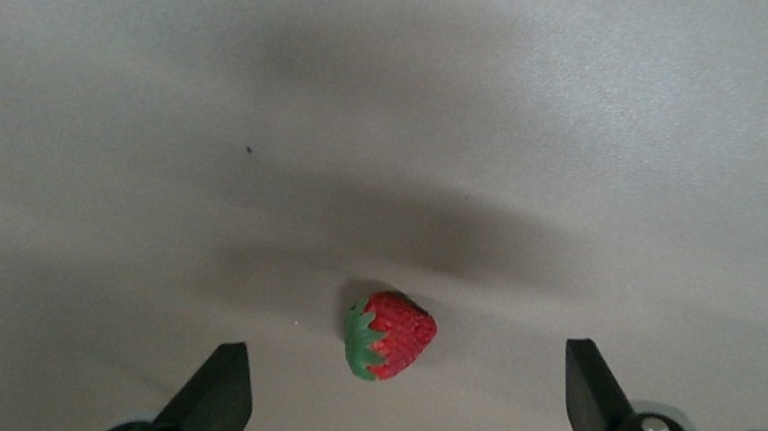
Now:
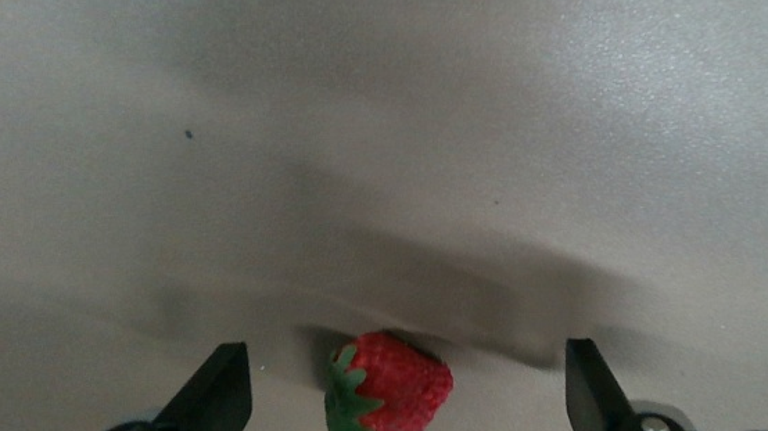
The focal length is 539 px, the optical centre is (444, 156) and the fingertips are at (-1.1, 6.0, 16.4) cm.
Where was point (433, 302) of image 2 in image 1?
[422, 270]
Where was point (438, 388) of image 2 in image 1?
[426, 330]
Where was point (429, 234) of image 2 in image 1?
[419, 221]
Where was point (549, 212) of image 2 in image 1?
[504, 204]
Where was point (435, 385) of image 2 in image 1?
[425, 327]
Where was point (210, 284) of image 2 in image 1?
[259, 259]
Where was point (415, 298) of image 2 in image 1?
[409, 267]
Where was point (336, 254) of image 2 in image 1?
[352, 235]
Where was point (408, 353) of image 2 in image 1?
[405, 304]
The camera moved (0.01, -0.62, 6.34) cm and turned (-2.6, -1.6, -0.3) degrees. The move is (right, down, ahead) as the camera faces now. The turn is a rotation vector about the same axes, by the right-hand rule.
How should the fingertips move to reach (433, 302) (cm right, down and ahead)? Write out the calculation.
Match in image 1: (422, 270)
Lens distortion: small
Without the rotation = (422, 270) rotated by (2.6, 1.6, 0.3) degrees = (437, 245)
Disparity in y = 245 - 302 = -57 px
Pixels from centre = 245 - 156 = 89 px
Depth = (focal length × move down - pixels from centre × move ahead) / disparity = (539 × (-0.62) - 89 × 6.34) / (-57) = (-334.18 - 564.26) / (-57) = -898.44 / (-57) = 15.8 cm
Right of the camera = (x - centre x) × depth / focal length = (433 - 444) × 15.8 / 539 = -0.3 cm
Down from the camera = (y - centre y) × depth / focal length = (302 - 156) × 15.8 / 539 = 4.3 cm
From the fingertips = (right, down, depth) - fingertips = (-0.3, 4.3, 15.8) - (-1.1, 6.0, 16.4) = (0.8, -1.7, -0.6) cm
Between the fingers? maybe
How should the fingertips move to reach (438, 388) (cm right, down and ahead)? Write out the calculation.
Match in image 1: (426, 330)
Lens distortion: small
Without the rotation = (426, 330) rotated by (2.6, 1.6, 0.3) degrees = (440, 303)
Disparity in y = 303 - 388 = -85 px
Pixels from centre = 303 - 156 = 147 px
Depth = (focal length × move down - pixels from centre × move ahead) / disparity = (539 × (-0.62) - 147 × 6.34) / (-85) = (-334.18 - 931.98) / (-85) = -1266.16 / (-85) = 14.9 cm
Right of the camera = (x - centre x) × depth / focal length = (438 - 444) × 14.9 / 539 = -0.2 cm
Down from the camera = (y - centre y) × depth / focal length = (388 - 156) × 14.9 / 539 = 6.4 cm
From the fingertips = (right, down, depth) - fingertips = (-0.2, 6.4, 14.9) - (-1.1, 6.0, 16.4) = (0.9, 0.4, -1.5) cm
Between the fingers? yes
